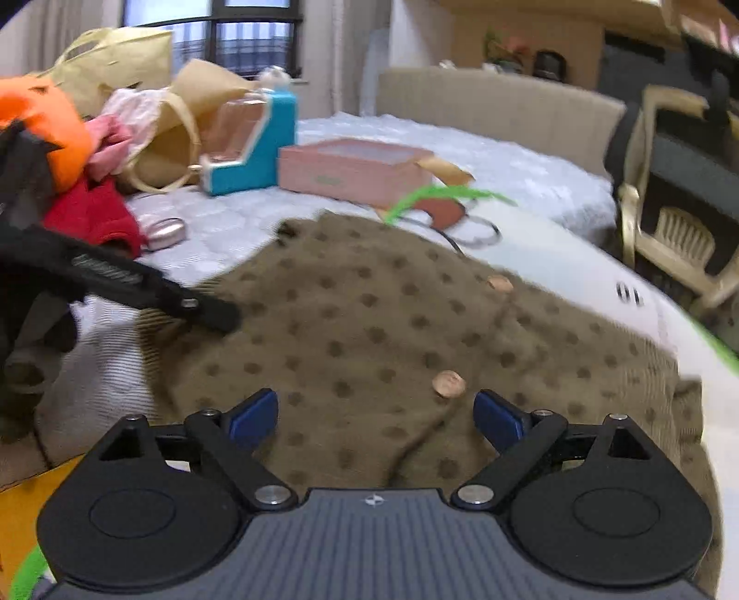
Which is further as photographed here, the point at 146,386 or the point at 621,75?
the point at 621,75

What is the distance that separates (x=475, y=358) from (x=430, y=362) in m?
0.022

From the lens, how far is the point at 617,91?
3.424ft

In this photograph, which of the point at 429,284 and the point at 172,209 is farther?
the point at 172,209

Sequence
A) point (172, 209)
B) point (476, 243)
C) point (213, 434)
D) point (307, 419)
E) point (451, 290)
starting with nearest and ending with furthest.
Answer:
point (213, 434) < point (307, 419) < point (451, 290) < point (476, 243) < point (172, 209)

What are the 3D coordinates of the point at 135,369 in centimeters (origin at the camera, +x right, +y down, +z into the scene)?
(-16.9, 3.9, 19.5)

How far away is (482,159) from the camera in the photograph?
88.2 centimetres

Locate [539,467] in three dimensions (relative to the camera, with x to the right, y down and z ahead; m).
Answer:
(0.036, 0.034, 0.065)

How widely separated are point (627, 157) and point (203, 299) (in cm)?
106.9

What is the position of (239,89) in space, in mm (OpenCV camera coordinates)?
(-257, -416, 501)

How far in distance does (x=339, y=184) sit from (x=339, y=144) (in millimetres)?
191

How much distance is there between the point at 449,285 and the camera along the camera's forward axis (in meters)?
0.190

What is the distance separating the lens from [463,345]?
16.8 cm

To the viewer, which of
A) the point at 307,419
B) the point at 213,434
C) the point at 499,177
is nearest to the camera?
the point at 213,434

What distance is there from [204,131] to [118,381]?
52.1 cm

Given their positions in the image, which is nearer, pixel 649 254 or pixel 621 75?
pixel 649 254

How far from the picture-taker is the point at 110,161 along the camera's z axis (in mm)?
417

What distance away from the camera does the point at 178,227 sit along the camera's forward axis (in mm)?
343

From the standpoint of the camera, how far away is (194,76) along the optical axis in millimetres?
466

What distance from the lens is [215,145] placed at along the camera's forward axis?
0.503m

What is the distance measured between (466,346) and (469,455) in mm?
55

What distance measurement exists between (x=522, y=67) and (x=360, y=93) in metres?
1.312

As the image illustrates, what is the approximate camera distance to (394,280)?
0.621ft
